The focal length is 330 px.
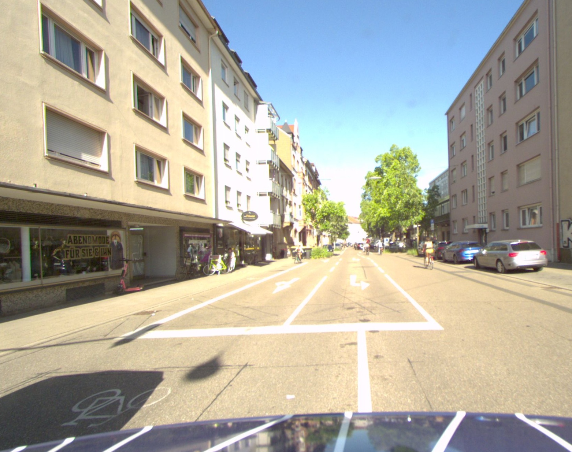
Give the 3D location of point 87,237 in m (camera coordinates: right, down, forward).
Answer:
(-6.96, 0.49, 13.70)

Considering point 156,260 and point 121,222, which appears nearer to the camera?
point 121,222

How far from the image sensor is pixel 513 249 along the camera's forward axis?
12.5 metres

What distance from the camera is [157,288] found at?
14.8m

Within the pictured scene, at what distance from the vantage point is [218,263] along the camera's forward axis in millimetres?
19619

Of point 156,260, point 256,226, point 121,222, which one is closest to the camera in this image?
point 121,222

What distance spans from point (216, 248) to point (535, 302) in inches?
673

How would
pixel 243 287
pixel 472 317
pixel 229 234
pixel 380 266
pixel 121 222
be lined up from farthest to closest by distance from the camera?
pixel 229 234 → pixel 380 266 → pixel 243 287 → pixel 121 222 → pixel 472 317

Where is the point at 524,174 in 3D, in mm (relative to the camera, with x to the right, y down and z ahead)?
(15254, -3346, 19043)

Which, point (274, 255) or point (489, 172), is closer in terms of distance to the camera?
point (489, 172)

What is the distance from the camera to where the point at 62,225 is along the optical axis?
10.9m

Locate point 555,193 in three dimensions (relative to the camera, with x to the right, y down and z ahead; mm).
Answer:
(14296, -1781, 15460)

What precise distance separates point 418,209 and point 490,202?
38.5ft

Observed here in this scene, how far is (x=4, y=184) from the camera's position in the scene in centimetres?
948

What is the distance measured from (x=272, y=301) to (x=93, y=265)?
6.87m

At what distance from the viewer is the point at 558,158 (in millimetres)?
15222

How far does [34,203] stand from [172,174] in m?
7.43

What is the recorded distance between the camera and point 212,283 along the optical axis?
1611 centimetres

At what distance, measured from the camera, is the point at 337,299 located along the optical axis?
31.9ft

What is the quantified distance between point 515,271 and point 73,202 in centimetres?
1683

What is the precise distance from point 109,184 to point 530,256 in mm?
16159

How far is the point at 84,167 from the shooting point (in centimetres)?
1216

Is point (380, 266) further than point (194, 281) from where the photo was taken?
Yes
